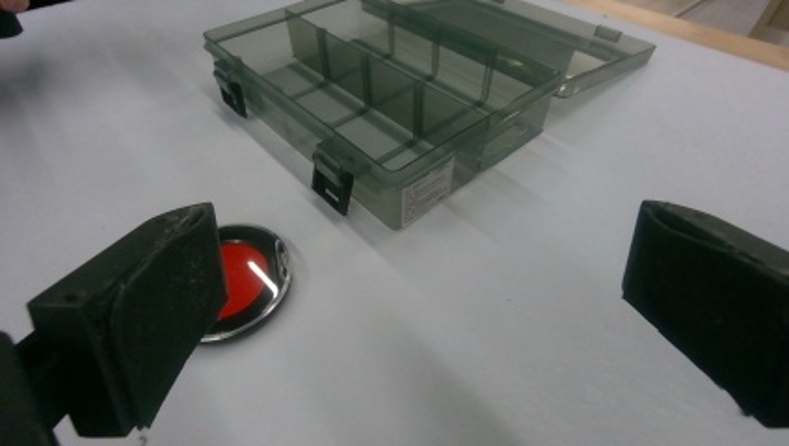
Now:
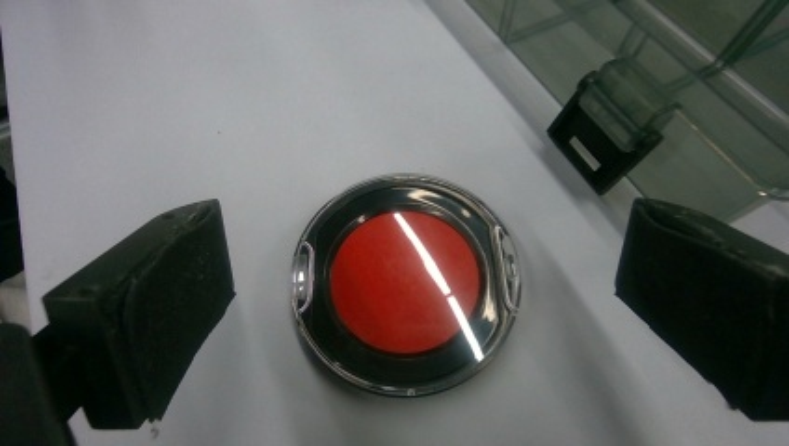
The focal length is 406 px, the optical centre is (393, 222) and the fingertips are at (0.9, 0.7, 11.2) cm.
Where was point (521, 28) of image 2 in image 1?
[302, 136]
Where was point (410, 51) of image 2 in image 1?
[235, 159]
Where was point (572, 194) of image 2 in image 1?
[331, 220]
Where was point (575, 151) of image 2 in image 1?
[327, 195]
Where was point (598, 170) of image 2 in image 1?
[338, 202]
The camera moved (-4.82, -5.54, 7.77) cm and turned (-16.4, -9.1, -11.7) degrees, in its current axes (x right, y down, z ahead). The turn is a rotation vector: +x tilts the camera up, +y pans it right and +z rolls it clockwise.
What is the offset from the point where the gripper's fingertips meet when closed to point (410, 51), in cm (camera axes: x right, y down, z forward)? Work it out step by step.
Same point in image 1: (235, 159)
Lens distortion: small
Without the rotation = (235, 159) rotated by (16.4, 9.1, 11.7) degrees = (322, 10)
Parallax in x = 322 - 410 = -88 px
Pixels from centre = 322 - 393 = -71 px
Depth = (focal length * move right - pixels from centre * move ahead) / parallax = (406 * (-4.82) - (-71) * 7.77) / (-88) = (-1956.92 - (-551.67)) / (-88) = -1405.25 / (-88) = 16.0 cm
Right of the camera = (x - centre x) * depth / focal length = (410 - 393) * 16.0 / 406 = 0.7 cm
Down from the camera = (y - centre y) * depth / focal length = (51 - 222) * 16.0 / 406 = -6.7 cm
Offset = (right, down, depth) - fingertips = (0.7, -6.7, 16.0) - (0.9, 0.7, 11.2) = (-0.2, -7.4, 4.8) cm
Between the fingers? no
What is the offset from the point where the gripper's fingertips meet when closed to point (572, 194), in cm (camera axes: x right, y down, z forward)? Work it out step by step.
Same point in image 1: (331, 220)
Lens distortion: small
Without the rotation = (331, 220) rotated by (16.4, 9.1, 11.7) degrees = (409, 95)
Parallax in x = 409 - 572 = -163 px
Pixels from centre = 409 - 393 = 16 px
Depth = (focal length * move right - pixels from centre * move ahead) / parallax = (406 * (-4.82) - 16 * 7.77) / (-163) = (-1956.92 - 124.32) / (-163) = -2081.24 / (-163) = 12.8 cm
Right of the camera = (x - centre x) * depth / focal length = (572 - 393) * 12.8 / 406 = 5.6 cm
Down from the camera = (y - centre y) * depth / focal length = (194 - 222) * 12.8 / 406 = -0.9 cm
Offset = (right, down, depth) - fingertips = (5.6, -0.9, 12.8) - (0.9, 0.7, 11.2) = (4.7, -1.6, 1.6) cm
Between the fingers? no
